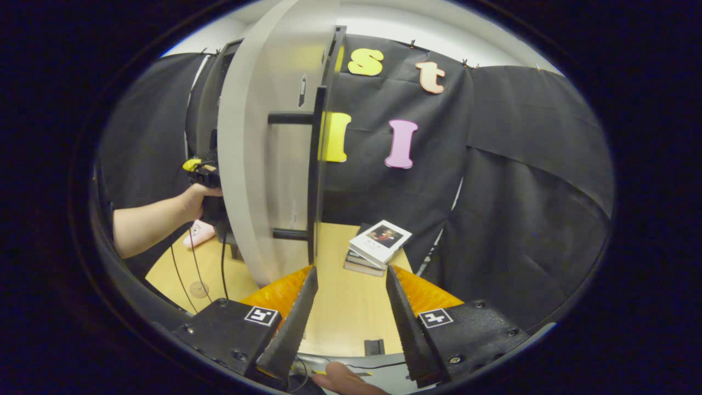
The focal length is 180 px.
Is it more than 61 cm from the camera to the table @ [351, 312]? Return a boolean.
false
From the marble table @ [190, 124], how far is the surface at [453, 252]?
not visible
